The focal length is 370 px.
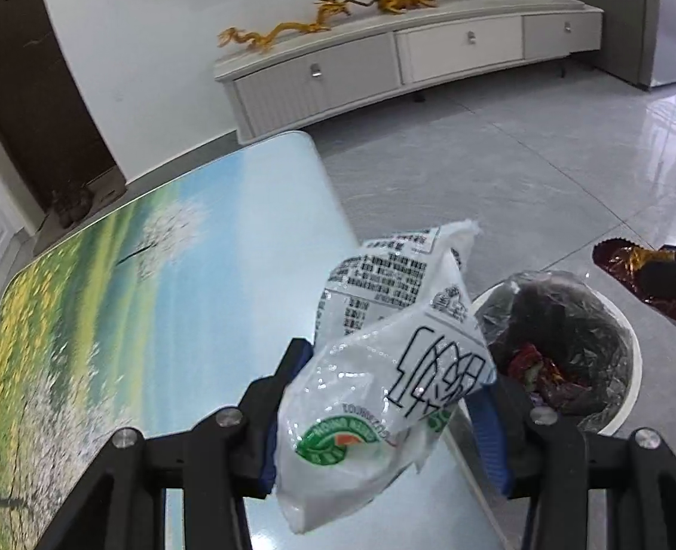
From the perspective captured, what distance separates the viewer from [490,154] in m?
1.076

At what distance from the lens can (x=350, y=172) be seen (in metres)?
1.180

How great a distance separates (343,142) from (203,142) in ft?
2.106

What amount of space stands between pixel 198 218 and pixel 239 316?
15.6cm

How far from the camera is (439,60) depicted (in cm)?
120.1

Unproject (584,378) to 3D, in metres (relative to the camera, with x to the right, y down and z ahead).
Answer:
(0.337, 0.153, 0.414)

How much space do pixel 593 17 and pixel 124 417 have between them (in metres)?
2.129

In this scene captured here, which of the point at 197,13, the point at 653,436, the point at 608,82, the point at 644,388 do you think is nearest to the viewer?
the point at 653,436

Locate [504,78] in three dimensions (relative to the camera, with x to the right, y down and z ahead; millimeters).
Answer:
(782, -948, 1449)

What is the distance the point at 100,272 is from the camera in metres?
0.368

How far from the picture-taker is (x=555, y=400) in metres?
0.431

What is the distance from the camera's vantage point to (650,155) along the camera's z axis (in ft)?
2.920

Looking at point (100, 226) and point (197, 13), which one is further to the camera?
point (197, 13)

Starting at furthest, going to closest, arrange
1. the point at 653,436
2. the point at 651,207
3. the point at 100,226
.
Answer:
the point at 651,207
the point at 100,226
the point at 653,436

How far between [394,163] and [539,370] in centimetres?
86.0

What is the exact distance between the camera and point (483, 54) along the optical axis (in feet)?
3.992

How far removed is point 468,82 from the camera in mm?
1466

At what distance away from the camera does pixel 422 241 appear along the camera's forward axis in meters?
0.096

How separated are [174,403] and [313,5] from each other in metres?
1.481

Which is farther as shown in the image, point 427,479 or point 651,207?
point 651,207

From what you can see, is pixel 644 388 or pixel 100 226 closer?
pixel 100 226

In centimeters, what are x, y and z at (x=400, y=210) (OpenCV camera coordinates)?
(17.4, -18.0, 100.1)

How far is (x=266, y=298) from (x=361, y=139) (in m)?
1.168
